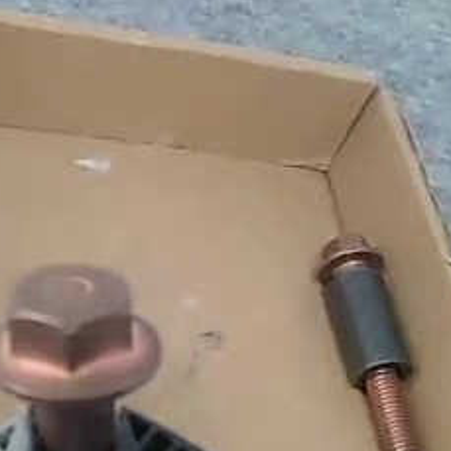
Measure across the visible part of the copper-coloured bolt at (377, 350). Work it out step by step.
Real size ≈ 1.9 cm
Edge pixels: (341, 360), (404, 343)
Size in pixels = √((404 − 341)² + (360 − 343)²) = 65 px
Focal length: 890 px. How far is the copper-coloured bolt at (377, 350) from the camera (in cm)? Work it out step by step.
Depth = focal length × real size / size in pixels = 890 × 1.9 / 65 = 26.0 cm
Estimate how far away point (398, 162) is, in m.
0.289
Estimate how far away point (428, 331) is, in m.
0.265
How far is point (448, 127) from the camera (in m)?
0.361
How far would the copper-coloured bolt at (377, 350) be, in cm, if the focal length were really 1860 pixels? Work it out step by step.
Depth = focal length × real size / size in pixels = 1860 × 1.9 / 65 = 54.4 cm
